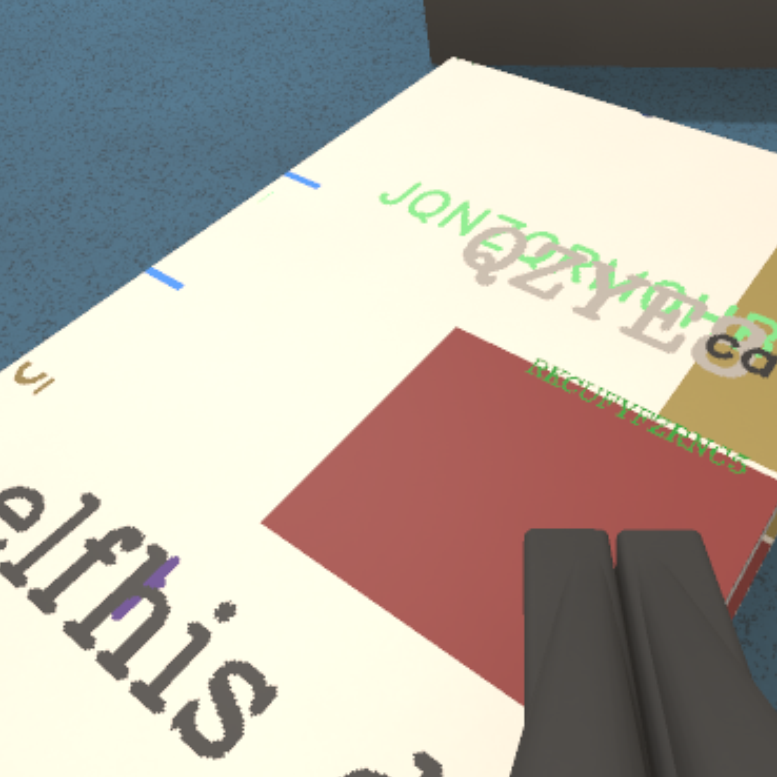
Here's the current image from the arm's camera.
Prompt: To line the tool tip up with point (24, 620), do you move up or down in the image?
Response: Down

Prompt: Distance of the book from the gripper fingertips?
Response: 4.8 centimetres

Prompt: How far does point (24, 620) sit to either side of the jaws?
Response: 7.6 centimetres left

